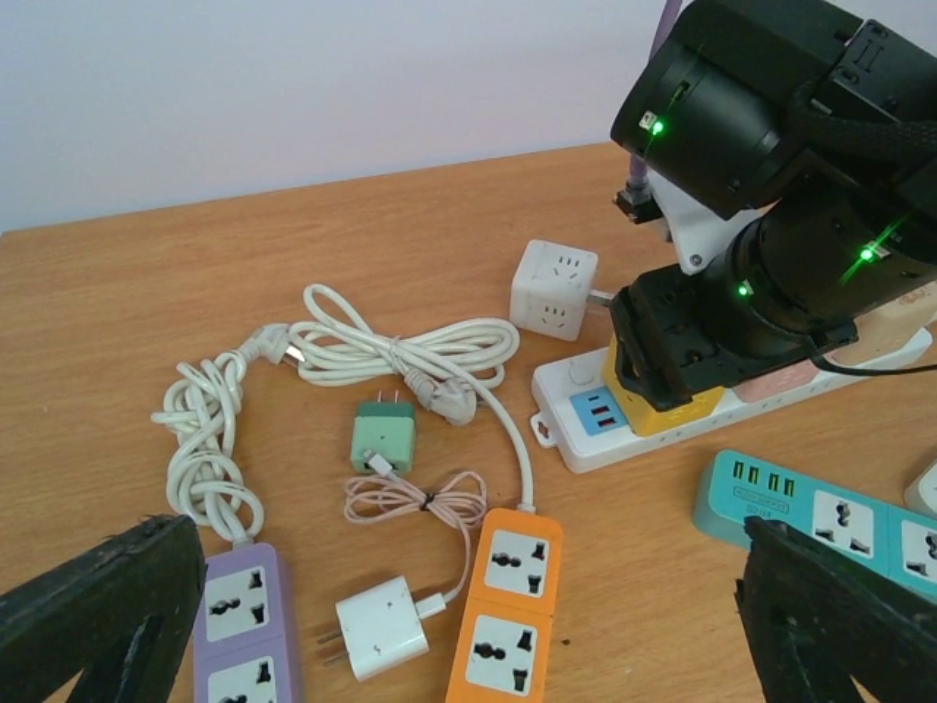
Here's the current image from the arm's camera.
Toward the small white adapter seen at x=551, y=286, does the plug seen at x=382, y=633 need to move up or down in the image? Answer: up
In the robot's view, is the small white adapter seen at x=551, y=286 wider than 100 millimetres? Answer yes or no. Answer: no
Across the image, toward the plug seen at x=382, y=633, which way does the teal power strip seen at x=886, y=538 need to go? Left or right? Answer: left
Which way must the small white adapter seen at x=551, y=286 move to reach the plug seen at x=382, y=633, left or right? Answer: left
